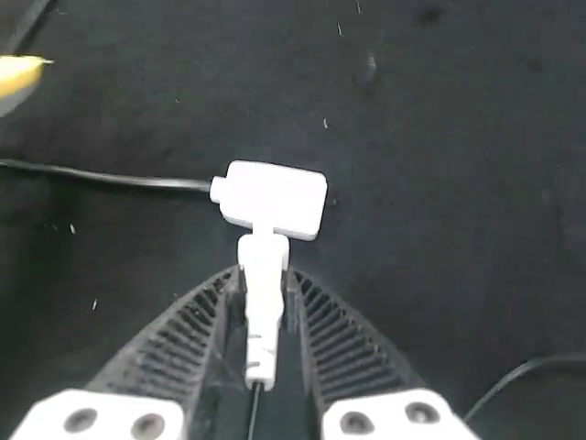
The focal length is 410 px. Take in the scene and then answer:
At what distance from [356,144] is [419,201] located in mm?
45

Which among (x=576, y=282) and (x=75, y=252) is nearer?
(x=75, y=252)

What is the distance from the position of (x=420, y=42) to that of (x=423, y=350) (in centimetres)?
16.9

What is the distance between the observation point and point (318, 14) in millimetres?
235

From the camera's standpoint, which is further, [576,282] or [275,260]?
[576,282]

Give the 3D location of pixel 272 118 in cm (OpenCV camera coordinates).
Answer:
(-0.8, -5.1, 22.2)

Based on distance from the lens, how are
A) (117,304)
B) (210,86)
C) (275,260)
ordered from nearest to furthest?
1. (275,260)
2. (117,304)
3. (210,86)

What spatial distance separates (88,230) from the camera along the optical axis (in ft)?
0.667

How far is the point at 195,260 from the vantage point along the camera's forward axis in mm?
205

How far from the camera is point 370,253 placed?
0.214 meters

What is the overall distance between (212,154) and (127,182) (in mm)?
44

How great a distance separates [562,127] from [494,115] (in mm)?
41

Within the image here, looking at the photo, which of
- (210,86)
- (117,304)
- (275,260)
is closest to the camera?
(275,260)

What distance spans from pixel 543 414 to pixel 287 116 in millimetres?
200

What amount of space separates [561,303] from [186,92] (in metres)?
0.227

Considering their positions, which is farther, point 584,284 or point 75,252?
point 584,284

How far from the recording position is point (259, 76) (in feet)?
0.739

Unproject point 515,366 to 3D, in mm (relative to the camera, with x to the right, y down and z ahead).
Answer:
(115, 77, 211)

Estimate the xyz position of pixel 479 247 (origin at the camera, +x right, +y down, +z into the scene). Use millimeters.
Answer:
(101, 18, 221)

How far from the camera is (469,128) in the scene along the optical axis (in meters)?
0.233

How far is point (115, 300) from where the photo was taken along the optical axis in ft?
0.653

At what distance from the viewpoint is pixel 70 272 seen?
0.654 feet

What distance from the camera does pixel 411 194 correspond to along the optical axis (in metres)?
0.222
